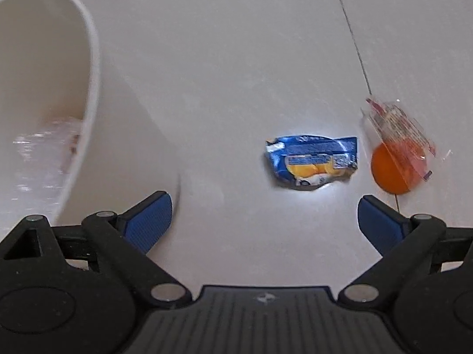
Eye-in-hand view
How big is the blue wrapper at (304, 161) along its longest side?
[A] 5.5 centimeters
[B] 10.1 centimeters
[C] 3.0 centimeters
[B]
For this photo, is the white bin at (24, 63) or the blue wrapper at (304, 161) closer to the camera?
[A] the blue wrapper
[B] the white bin
[B]
Can you estimate how wide the blue wrapper at (304, 161) actually is?
[A] 5.9 centimeters
[B] 11.8 centimeters
[A]
